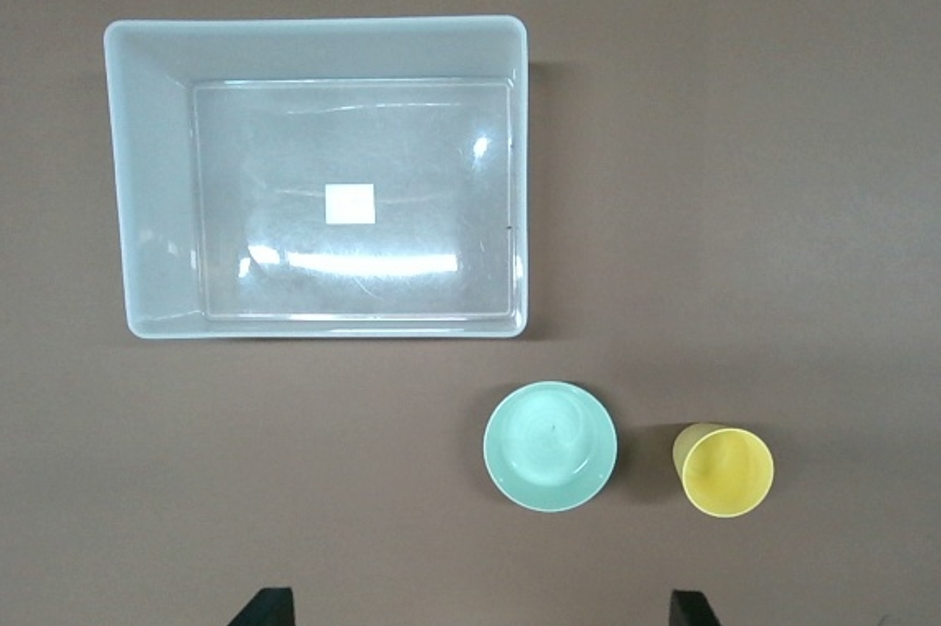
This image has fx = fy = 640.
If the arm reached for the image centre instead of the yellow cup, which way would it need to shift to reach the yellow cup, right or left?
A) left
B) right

B

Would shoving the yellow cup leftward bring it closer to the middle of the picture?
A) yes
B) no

A

